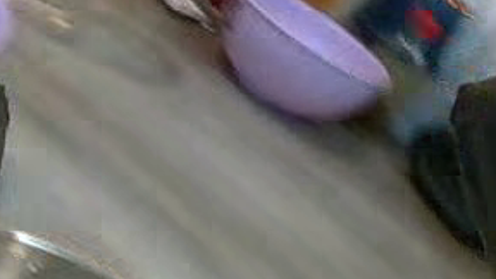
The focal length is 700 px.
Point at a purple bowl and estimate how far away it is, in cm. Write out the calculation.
Location: (293, 57)
Edges: (226, 16), (370, 104)
Size in the image = sqrt((370 - 226)**2 + (104 - 16)**2) = 169 px
Physical size ~ 12.0 cm
Distance = focal length * physical size / size in the image = 700 * 12.0 / 169 = 49.7 cm
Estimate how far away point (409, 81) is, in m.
0.57
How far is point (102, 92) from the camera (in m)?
0.37
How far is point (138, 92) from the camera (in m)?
0.39
